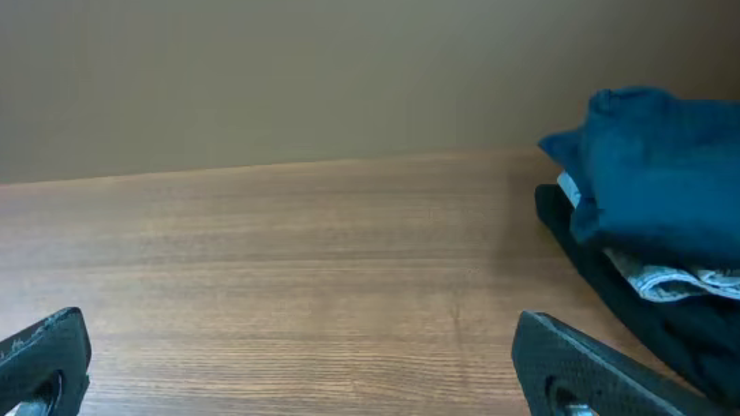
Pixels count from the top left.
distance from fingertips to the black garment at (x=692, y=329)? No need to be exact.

About 0.30 metres

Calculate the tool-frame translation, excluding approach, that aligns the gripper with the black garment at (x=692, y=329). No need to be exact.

Right 0.23 metres, down 0.13 metres

